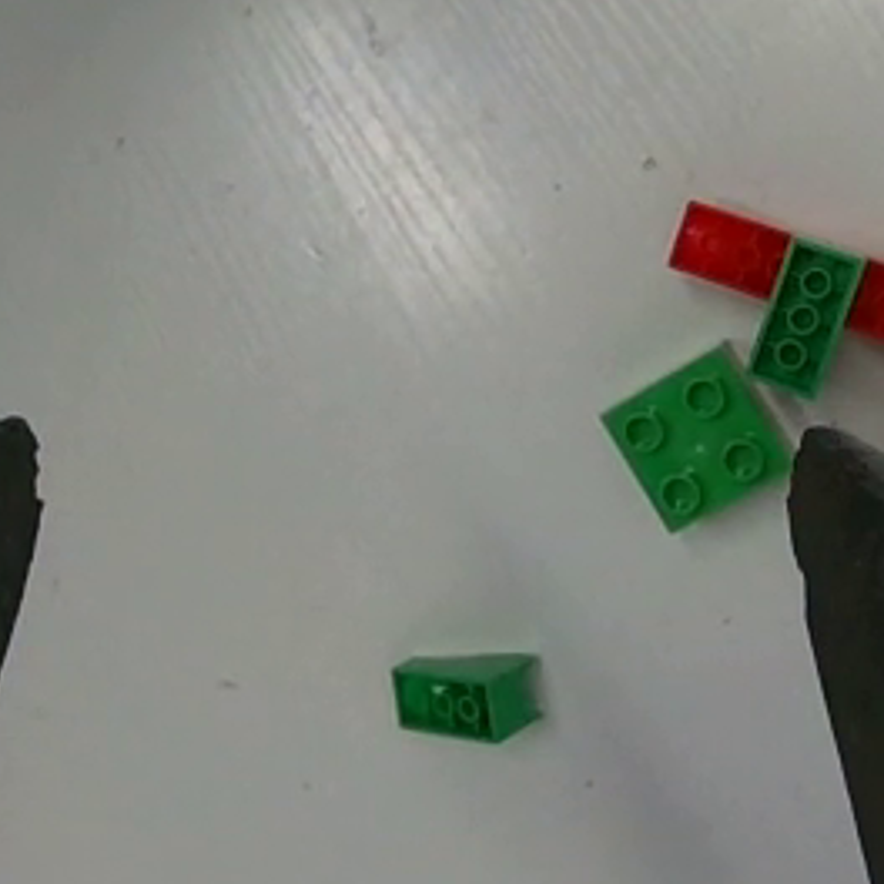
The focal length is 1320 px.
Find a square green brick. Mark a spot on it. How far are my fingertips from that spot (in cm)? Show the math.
Where the fingertips would meet: at (406, 456), depth ≈ 14.9 cm
Square green brick: at (698, 440), depth ≈ 29.3 cm
Forward = object depth − fingertip depth = 29.3 − 14.9 = 14.4 cm
Right of the fingertips ≈ 6.0 cm
Down from the fingertips ≈ 1.4 cm
Total distance = √(forward² + right² + down²) = √(14.4² + 6.0² + 1.4²) = 15.7 cm
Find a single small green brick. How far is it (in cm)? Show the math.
Location: (467, 694)
Edges: (396, 698), (540, 698)
Span in the image = 540 − 396 = 144 px
True span ≈ 3.6 cm
Distance from the camera = focal length × true span / span in the image = 1320 × 3.6 / 144 = 33.0 cm
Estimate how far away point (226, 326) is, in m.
0.348
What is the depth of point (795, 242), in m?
0.275
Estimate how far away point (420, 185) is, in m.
0.328
